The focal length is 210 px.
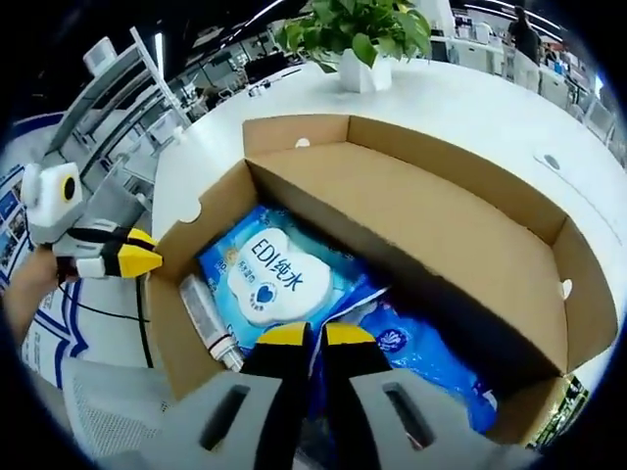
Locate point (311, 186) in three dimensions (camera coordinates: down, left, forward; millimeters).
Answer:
(-29, 2, 133)

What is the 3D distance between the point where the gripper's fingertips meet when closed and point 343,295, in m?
0.016

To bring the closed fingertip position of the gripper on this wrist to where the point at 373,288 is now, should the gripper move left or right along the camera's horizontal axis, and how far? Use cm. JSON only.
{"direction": "right", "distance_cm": 2.5}

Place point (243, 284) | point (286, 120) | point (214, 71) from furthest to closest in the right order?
point (214, 71), point (286, 120), point (243, 284)

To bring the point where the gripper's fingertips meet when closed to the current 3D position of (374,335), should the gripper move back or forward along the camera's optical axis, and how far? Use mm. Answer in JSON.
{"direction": "back", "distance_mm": 24}

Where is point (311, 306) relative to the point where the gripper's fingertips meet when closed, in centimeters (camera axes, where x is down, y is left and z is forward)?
(-0.6, 1.4, 0.1)

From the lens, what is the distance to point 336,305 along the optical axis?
124 mm

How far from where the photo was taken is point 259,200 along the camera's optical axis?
217 millimetres

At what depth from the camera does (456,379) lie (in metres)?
0.065

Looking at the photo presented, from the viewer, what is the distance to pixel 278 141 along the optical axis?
20.6 cm

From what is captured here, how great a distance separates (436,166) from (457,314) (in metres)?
0.163

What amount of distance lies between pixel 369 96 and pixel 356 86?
0.060 m

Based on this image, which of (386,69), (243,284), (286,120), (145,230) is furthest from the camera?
(145,230)

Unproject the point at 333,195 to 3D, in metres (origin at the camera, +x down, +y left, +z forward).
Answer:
(-0.022, -0.012, 0.124)

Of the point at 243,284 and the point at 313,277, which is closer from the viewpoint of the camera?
the point at 313,277

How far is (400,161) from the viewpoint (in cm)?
21.0

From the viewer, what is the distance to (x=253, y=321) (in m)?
0.139

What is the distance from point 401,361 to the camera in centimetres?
8.4

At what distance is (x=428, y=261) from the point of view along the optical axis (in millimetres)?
79

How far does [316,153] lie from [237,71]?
614.1cm

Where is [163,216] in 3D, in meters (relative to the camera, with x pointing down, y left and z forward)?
(-0.035, 0.365, 0.401)

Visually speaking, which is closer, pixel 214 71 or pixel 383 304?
pixel 383 304

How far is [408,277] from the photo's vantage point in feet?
0.312

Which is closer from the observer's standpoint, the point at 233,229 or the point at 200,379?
the point at 200,379

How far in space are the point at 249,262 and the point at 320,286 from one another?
0.243 feet

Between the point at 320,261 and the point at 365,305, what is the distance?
0.046m

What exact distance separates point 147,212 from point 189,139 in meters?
0.942
